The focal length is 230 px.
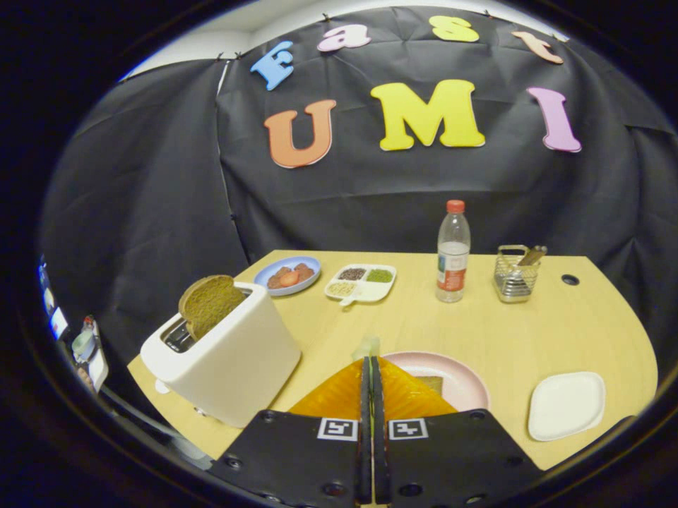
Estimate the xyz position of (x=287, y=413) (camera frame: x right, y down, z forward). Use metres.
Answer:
(-0.024, 0.071, 0.066)

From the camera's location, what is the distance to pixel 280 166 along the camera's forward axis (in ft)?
2.85

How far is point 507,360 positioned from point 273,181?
101.4cm

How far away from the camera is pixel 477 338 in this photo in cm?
31.8

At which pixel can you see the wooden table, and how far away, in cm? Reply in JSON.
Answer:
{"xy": [485, 324], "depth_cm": 34.2}

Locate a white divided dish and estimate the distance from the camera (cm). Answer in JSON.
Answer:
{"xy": [360, 283], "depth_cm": 55.0}

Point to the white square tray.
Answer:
[566,406]

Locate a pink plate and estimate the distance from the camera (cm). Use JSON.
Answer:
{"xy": [467, 381], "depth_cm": 21.9}

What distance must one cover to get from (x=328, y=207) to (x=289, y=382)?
2.339 feet

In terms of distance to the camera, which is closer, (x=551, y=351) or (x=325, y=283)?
(x=551, y=351)

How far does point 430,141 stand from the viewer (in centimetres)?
63.1

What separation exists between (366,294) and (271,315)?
0.26m

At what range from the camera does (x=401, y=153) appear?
2.259 ft

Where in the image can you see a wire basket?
(515, 276)

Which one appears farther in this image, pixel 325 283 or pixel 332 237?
pixel 332 237

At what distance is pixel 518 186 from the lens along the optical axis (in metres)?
0.56

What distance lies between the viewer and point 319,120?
0.73m

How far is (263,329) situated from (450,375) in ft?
0.88

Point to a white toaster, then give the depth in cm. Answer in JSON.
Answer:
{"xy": [231, 360], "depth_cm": 22.1}

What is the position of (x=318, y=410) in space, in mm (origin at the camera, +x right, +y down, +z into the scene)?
(-13, 78, 76)

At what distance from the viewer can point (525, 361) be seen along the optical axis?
22.9 centimetres

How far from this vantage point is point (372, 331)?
1.321 feet

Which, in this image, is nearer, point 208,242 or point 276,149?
point 276,149
